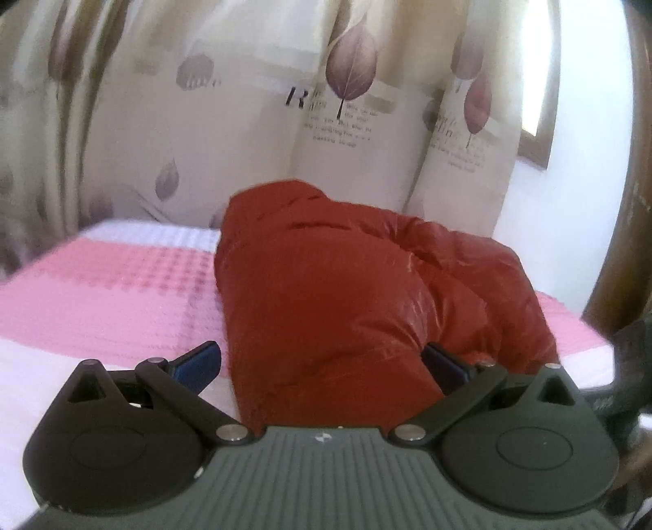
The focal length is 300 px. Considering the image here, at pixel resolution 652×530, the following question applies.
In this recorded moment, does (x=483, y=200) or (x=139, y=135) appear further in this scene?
(x=483, y=200)

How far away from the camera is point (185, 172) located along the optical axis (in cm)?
53.4

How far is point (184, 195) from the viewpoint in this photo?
55.7 cm

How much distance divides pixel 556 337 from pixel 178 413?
65.5 cm

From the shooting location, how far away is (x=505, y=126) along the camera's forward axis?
51.9 cm

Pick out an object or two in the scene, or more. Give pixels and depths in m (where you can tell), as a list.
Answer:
- cream curtain (253, 135): 0.513 m
- bed (102, 294): 0.314 m
- red puffer jacket (346, 294)

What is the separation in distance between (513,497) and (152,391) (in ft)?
0.306

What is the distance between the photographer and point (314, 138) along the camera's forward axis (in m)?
0.491

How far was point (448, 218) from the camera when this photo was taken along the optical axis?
606 millimetres

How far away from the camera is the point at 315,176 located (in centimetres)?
53.7

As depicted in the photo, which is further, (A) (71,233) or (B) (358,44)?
(A) (71,233)

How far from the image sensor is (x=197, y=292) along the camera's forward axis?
0.383m

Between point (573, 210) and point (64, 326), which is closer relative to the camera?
point (64, 326)

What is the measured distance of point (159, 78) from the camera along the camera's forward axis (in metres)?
0.415

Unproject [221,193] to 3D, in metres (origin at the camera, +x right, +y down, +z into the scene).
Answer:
(-0.201, -0.164, 0.564)

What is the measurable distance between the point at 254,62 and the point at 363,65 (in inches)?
7.76

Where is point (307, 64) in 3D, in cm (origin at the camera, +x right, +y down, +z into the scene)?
(-2.7, -38.3, 45.3)

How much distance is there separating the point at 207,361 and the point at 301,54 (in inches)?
21.38
